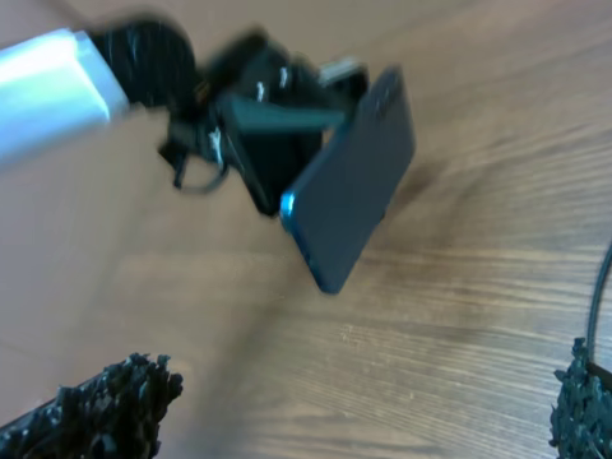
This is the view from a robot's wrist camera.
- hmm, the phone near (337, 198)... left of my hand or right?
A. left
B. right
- A.
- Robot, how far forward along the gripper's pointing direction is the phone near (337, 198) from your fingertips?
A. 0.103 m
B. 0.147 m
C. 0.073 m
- B.
